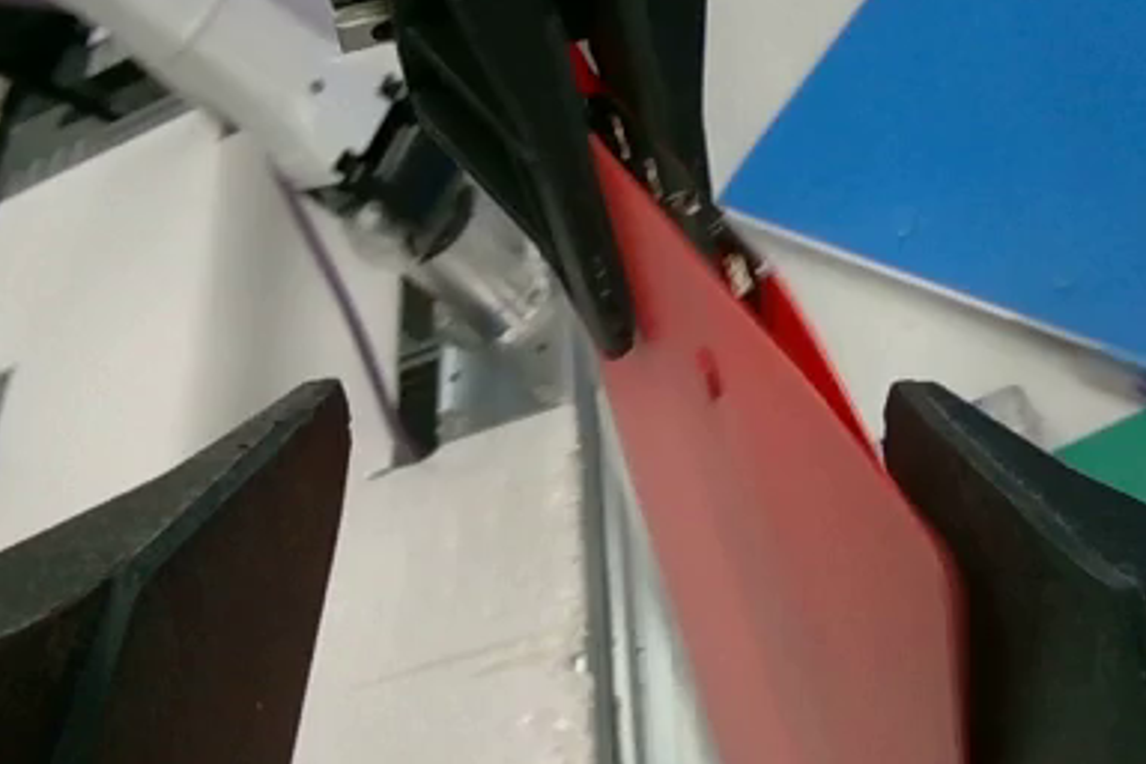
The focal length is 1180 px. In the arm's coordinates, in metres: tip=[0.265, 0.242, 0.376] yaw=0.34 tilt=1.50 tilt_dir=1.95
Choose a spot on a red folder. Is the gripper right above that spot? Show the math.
Red folder: pixel (804, 607)
Where the gripper would land: (762, 549)
Gap right in the picture: about 0.006 m
Gap up in the picture: about -0.010 m
Picture right, in the arm's axes = (cos(yaw), sin(yaw)) = (cos(0.34), sin(0.34)) = (0.943, 0.333)
Picture up, in the arm's axes = (-sin(yaw), cos(yaw)) = (-0.333, 0.943)
Move = gap right * picture right + gap up * picture up = 0.006 * (0.943, 0.333) + (-0.010) * (-0.333, 0.943) = (0.009, -0.007) m
New position = tip + move = (0.265, 0.242) + (0.009, -0.007) = (0.274, 0.235) m
Distance to move = sqrt(0.009^2 + (-0.007)^2) = 0.011 m
Lined up (within 0.02 m)? 0.011 < 0.02, so yes
